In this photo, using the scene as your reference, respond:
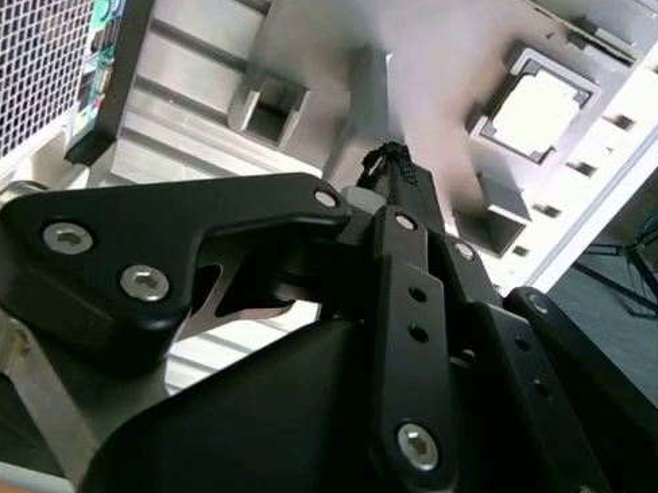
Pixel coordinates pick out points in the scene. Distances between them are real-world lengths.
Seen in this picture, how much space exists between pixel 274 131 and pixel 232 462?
0.28 meters

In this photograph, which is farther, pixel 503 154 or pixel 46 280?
pixel 503 154

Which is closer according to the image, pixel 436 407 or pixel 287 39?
pixel 436 407

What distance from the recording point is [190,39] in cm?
33.1

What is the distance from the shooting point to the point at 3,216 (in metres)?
0.08

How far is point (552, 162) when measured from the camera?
1.162 feet

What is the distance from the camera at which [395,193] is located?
149mm

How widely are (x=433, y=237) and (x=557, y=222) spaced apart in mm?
297

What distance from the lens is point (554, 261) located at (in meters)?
0.41

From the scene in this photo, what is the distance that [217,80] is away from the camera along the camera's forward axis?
0.34 metres

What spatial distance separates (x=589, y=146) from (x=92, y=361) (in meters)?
0.36

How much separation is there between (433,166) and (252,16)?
0.15 metres

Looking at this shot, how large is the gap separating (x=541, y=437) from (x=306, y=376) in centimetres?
3.4

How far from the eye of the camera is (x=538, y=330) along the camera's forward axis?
0.11 metres

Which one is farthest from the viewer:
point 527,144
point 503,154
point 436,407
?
point 503,154

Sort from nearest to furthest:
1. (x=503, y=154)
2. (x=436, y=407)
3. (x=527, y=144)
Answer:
(x=436, y=407) < (x=527, y=144) < (x=503, y=154)

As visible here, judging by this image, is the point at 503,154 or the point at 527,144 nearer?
the point at 527,144

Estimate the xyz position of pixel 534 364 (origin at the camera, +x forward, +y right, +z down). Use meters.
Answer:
(0.091, 0.036, 0.020)

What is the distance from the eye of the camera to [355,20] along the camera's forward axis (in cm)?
31.2

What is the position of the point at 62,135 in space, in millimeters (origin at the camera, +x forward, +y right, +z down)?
(303, -148, -62)

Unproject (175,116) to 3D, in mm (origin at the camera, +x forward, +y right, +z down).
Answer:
(361, -102, -88)

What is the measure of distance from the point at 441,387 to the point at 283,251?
46mm

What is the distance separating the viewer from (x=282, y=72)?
33.4cm
